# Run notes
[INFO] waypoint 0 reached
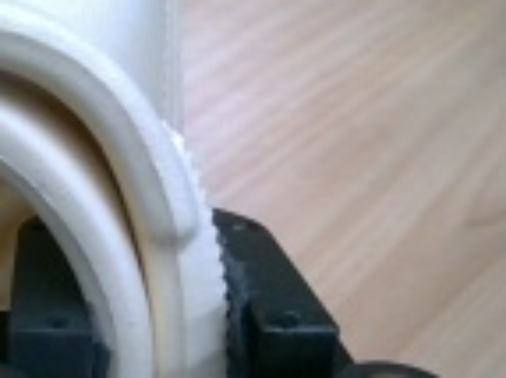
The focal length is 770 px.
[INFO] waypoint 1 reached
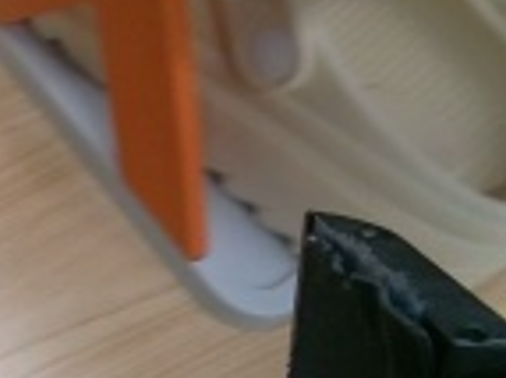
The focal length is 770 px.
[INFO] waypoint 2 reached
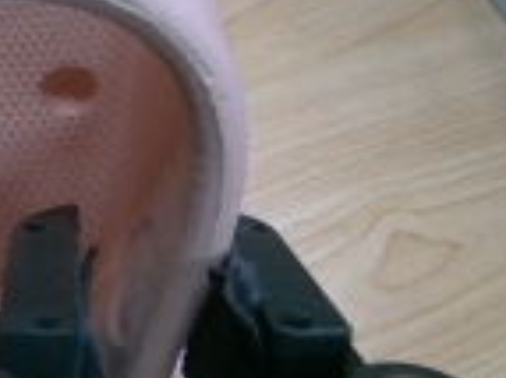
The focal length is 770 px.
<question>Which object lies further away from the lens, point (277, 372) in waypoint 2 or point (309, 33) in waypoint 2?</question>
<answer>Point (309, 33) in waypoint 2</answer>
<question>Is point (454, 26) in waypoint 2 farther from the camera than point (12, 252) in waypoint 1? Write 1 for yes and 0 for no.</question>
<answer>0</answer>
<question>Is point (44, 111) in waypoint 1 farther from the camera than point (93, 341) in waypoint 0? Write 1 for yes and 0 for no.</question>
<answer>1</answer>
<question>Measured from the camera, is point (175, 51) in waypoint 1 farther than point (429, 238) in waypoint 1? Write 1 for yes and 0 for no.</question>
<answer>0</answer>
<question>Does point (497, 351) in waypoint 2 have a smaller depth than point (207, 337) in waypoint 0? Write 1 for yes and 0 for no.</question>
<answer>0</answer>
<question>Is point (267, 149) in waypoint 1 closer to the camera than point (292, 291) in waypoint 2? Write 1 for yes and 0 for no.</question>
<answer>0</answer>
